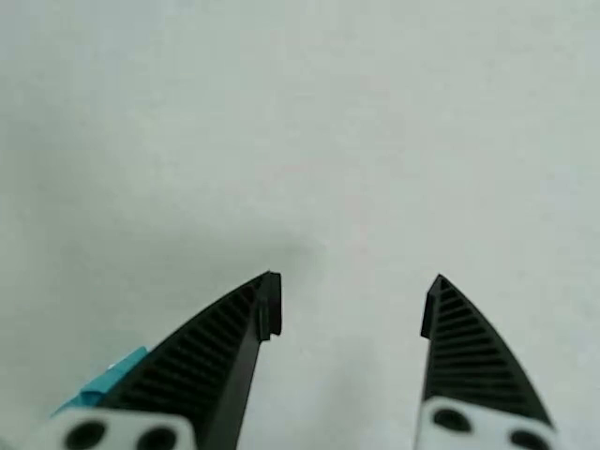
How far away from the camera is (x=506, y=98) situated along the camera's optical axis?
0.167m

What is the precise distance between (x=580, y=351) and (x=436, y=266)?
6.6 cm

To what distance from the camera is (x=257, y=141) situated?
183mm

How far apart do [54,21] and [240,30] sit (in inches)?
3.45

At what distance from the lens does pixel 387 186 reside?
0.580 feet

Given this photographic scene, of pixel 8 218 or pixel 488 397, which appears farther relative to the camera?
pixel 8 218

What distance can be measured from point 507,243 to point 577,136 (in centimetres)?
4.8

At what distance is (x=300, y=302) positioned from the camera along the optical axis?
0.613ft

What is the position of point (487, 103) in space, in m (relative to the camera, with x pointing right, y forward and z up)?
(0.074, 0.168, 0.048)

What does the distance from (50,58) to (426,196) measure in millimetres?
180

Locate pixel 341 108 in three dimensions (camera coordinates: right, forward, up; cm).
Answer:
(1.7, 17.7, 4.8)

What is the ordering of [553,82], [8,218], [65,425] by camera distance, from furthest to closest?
1. [8,218]
2. [553,82]
3. [65,425]

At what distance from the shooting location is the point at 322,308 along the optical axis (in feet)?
0.609

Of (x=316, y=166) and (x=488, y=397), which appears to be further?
(x=316, y=166)

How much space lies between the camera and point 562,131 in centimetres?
16.5

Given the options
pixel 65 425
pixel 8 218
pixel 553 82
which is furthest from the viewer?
pixel 8 218

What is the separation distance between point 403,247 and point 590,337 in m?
0.081

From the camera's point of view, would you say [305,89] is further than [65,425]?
Yes

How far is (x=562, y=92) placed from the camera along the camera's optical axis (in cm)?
16.4

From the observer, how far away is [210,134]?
0.186m

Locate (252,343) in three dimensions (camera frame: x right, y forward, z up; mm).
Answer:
(-12, 110, -31)

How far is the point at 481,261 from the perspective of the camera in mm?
174

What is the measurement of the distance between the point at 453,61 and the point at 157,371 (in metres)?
0.154
